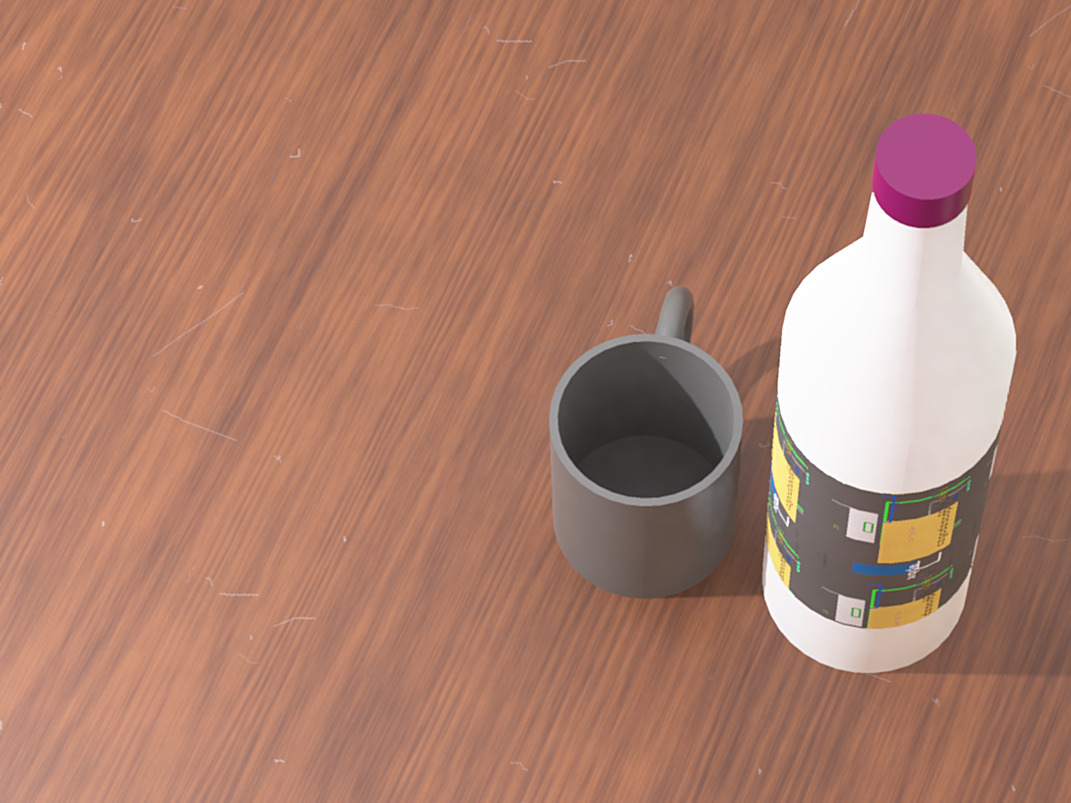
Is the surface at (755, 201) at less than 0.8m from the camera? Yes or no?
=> No.
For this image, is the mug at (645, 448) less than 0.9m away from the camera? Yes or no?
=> No.
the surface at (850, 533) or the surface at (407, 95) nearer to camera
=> surface at (850, 533)
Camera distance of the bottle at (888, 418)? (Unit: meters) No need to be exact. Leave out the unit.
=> 1.1
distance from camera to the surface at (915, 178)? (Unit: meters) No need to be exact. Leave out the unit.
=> 1.1
